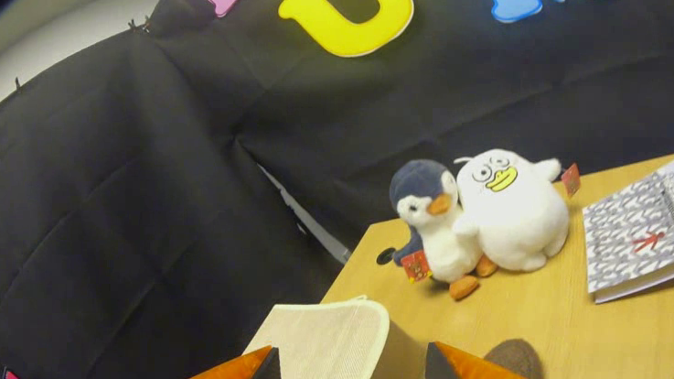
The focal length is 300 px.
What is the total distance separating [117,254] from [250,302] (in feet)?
1.573

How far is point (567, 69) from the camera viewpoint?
399 mm

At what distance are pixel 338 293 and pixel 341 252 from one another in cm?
55.5

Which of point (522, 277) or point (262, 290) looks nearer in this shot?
point (522, 277)

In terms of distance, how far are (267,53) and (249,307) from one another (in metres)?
0.904

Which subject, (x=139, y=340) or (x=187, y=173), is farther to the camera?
(x=187, y=173)

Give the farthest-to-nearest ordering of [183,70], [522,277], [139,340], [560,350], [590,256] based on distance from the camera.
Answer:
[183,70], [139,340], [522,277], [590,256], [560,350]

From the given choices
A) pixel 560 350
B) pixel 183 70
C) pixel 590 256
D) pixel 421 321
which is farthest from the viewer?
pixel 183 70

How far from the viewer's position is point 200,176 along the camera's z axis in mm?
949

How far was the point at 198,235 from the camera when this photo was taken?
0.888m

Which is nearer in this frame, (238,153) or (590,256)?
(590,256)

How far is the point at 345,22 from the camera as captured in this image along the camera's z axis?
0.611 metres

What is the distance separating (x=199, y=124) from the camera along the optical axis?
99.1 cm

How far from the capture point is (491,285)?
38.8cm

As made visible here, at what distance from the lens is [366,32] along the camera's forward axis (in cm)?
60.4

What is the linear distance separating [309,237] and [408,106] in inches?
26.42

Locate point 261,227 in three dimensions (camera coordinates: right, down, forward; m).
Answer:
(-0.264, 0.145, 1.009)

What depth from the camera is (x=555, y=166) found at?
0.353m

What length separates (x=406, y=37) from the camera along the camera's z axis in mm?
564

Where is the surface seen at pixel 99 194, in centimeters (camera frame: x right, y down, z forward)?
(-75.7, -1.8, 73.7)

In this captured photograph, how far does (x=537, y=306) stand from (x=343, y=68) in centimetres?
68.8

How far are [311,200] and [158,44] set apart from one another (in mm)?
946

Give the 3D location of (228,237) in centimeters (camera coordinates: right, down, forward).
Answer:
(-36.3, 17.3, 93.7)
